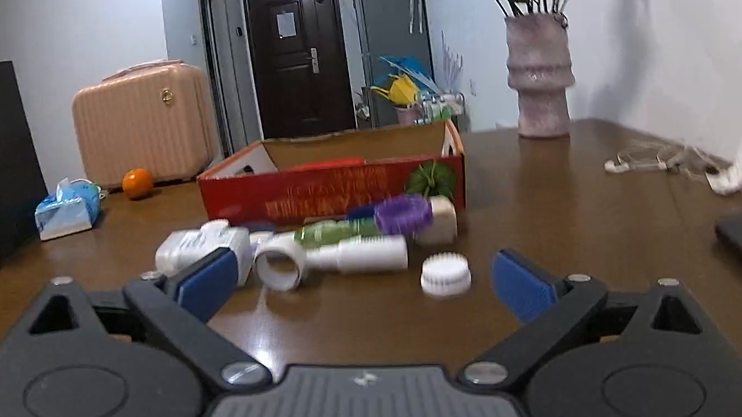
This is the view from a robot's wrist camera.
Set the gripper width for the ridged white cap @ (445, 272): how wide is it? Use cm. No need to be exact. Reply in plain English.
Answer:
Edge to edge, the ridged white cap @ (445, 272) spans 4 cm.
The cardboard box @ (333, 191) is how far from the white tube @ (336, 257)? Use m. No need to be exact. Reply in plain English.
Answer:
The real-world distance between the white tube @ (336, 257) and the cardboard box @ (333, 191) is approximately 0.13 m.
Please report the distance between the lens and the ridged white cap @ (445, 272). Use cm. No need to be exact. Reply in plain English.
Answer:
From where the picture was taken, the ridged white cap @ (445, 272) is about 32 cm away.
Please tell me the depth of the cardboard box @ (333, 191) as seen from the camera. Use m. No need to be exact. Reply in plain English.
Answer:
From where the picture was taken, the cardboard box @ (333, 191) is about 0.48 m away.
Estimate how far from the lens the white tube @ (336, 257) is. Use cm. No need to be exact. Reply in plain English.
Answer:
In this image, the depth of the white tube @ (336, 257) is roughly 37 cm.
